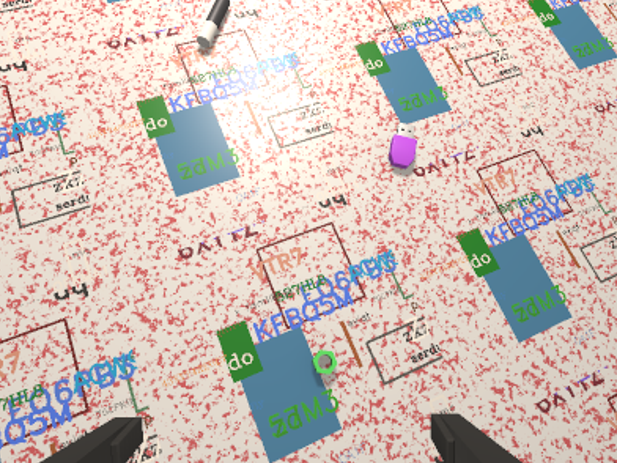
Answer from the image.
Which one is farther, camera-wise: the plug at (403, 147) or the nut at (332, 361)?

The plug.

is the spot at (592, 348) behind the battery at (213, 21) depth-wise
Yes or no?

No.

Can you tell how far the spot at (400, 235) is from the camera? I need it in centimeters.

26.6 centimeters.

Find the depth of the spot at (262, 186). I need it in centimeters.

26.8 centimeters.

Any idea how far the nut at (332, 361) is from the spot at (400, 235)? I need it in centimeters.

9.6 centimeters.

